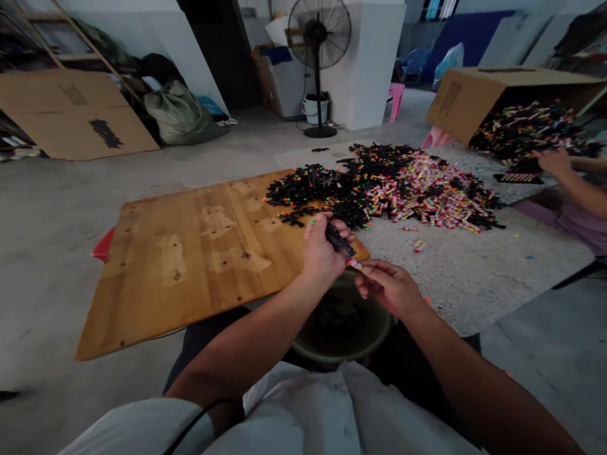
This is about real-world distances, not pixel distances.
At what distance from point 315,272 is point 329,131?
2.95 m

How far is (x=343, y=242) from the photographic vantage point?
346mm

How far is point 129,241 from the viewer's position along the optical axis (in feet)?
2.37

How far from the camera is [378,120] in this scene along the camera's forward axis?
2.49 meters

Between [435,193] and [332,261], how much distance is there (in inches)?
22.07

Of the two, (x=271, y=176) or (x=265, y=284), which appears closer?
(x=265, y=284)

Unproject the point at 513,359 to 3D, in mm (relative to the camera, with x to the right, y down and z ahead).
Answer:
(858, 721, 687)

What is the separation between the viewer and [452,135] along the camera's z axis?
1.18 m

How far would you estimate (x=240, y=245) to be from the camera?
0.63 m

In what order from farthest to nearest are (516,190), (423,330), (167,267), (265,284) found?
(516,190) → (167,267) → (265,284) → (423,330)

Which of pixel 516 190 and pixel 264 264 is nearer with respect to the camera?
pixel 264 264

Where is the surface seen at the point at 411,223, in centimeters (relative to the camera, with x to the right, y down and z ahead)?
(36.3, -1.8, 63.2)

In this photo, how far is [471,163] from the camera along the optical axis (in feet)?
2.87

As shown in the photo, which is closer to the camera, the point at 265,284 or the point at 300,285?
the point at 300,285

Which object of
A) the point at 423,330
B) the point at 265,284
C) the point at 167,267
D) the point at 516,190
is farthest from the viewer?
the point at 516,190

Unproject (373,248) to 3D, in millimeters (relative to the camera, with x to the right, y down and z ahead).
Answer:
(210, 84, 575)

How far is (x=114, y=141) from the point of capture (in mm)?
2413

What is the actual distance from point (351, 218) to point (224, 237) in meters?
0.41

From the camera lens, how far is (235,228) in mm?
695

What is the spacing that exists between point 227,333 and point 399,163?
31.52 inches

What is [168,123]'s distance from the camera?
7.266 feet

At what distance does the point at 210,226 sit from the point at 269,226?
197 millimetres

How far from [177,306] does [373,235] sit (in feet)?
1.85
